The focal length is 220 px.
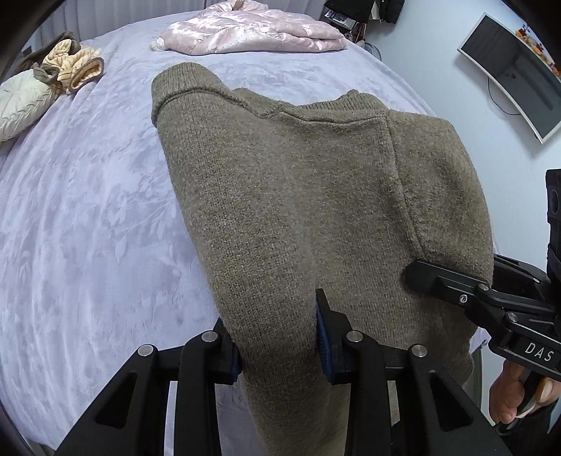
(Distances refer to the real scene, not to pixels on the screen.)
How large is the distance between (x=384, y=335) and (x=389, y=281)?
0.035 m

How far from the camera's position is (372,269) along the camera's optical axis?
0.124 meters

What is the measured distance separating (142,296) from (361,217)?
22.5cm

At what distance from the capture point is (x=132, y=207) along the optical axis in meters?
0.229

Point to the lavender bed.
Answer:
(87, 228)

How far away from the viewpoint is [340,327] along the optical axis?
75 mm

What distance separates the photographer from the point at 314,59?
18.40 inches

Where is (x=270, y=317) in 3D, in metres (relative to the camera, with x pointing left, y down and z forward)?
(0.004, 0.029, 0.077)

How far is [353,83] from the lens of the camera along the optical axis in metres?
0.437

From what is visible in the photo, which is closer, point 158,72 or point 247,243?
point 247,243

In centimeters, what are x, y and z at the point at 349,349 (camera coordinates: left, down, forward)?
(-2.2, 3.6, 6.3)

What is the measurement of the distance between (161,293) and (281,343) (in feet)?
0.587

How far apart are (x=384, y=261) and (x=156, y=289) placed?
21.7 centimetres

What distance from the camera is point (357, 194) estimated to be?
0.423 ft

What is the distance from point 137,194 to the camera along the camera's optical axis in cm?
23.5

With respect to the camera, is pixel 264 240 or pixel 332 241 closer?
pixel 264 240

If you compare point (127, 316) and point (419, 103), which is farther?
point (419, 103)

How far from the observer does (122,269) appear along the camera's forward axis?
19.9 cm
